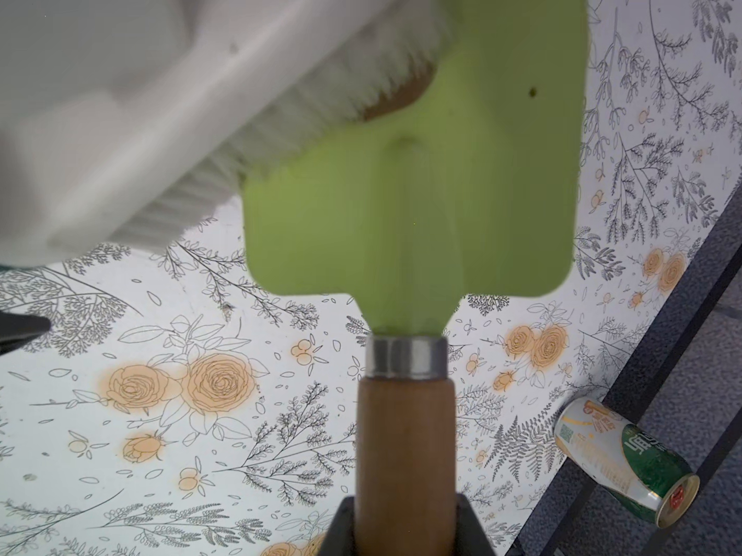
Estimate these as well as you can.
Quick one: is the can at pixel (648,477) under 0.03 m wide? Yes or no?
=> No.
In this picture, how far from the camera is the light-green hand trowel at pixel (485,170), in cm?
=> Roughly 7.7 cm from the viewpoint.
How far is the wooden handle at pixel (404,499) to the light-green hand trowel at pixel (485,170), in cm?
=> It comes to 6.5 cm.
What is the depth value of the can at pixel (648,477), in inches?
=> The can at pixel (648,477) sits about 11.8 in away.
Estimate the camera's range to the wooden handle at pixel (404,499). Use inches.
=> Around 2.5 in.
